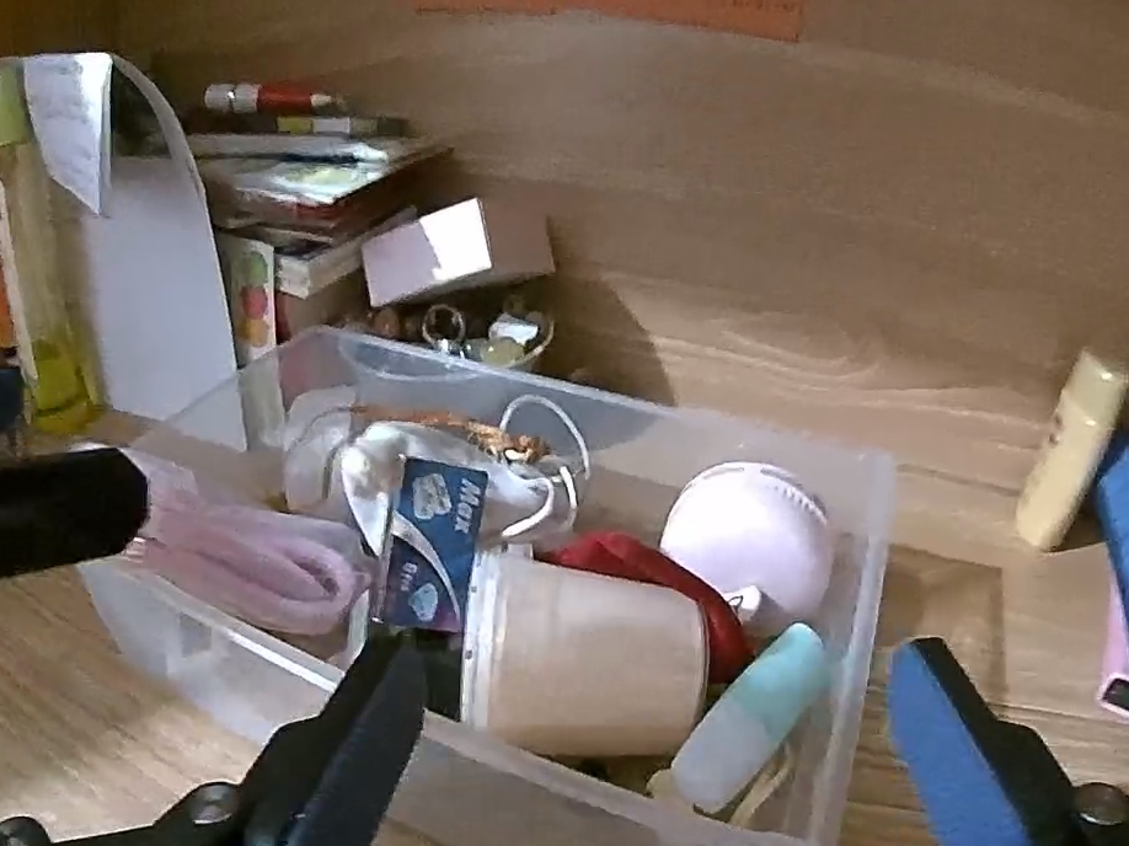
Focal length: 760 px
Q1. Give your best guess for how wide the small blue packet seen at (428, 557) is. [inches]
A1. About 1.0 inches.

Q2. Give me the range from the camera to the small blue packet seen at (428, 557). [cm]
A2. About 20.6 centimeters.

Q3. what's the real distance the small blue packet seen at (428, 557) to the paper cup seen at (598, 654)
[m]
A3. About 0.055 meters.

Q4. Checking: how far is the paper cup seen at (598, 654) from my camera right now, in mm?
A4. About 207 millimeters.

